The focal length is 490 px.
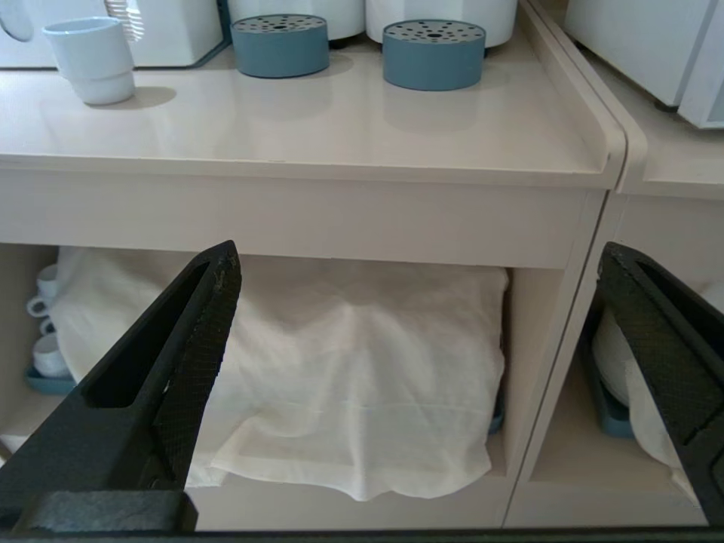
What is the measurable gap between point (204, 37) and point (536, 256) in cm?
51.9

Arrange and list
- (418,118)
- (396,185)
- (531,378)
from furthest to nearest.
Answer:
1. (531,378)
2. (418,118)
3. (396,185)

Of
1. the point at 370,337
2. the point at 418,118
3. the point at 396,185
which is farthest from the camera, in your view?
the point at 370,337

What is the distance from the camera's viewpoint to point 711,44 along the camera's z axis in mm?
401

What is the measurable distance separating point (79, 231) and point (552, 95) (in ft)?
1.681

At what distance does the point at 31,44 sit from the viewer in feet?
2.073

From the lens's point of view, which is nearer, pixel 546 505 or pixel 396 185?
pixel 396 185

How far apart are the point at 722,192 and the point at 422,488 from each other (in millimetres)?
551

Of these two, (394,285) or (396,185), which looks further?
(394,285)

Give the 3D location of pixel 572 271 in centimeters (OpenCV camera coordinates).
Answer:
(20.0, 0.0, 46.0)

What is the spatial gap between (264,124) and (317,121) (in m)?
0.053

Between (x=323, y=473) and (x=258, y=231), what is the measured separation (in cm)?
43.0

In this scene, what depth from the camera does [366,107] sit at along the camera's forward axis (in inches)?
20.32

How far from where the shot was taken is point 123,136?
47.6 centimetres

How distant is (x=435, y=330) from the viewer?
0.695m

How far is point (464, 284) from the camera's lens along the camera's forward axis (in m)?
0.719

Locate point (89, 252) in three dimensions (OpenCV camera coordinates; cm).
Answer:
(-44.5, -3.2, 81.3)

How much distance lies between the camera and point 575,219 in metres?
0.421

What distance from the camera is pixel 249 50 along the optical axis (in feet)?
1.946

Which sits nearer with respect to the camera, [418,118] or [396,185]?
[396,185]

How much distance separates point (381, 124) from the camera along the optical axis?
0.478 meters

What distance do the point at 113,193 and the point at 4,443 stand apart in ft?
2.034

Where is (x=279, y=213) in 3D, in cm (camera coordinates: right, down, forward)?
(-7.6, -5.4, 45.3)
